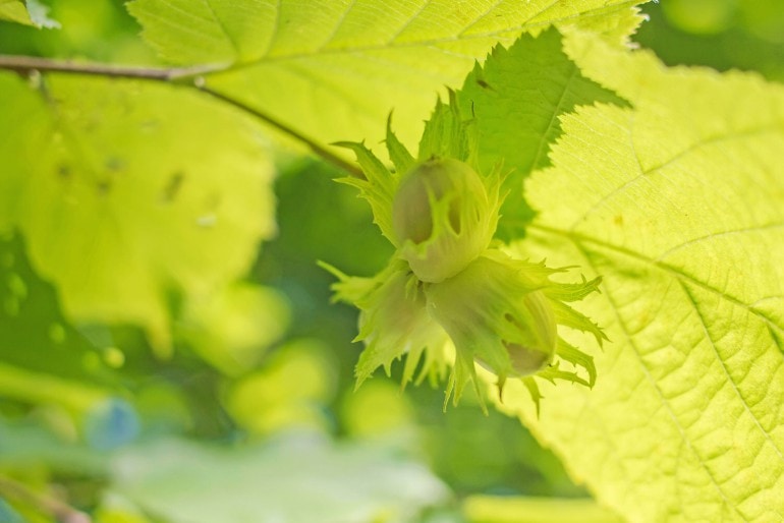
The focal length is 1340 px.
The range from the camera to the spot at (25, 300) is 12 inches.
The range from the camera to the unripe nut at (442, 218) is 7 inches.
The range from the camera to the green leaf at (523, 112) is 8 inches.
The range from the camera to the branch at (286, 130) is 9 inches.
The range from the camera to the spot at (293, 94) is 10 inches.
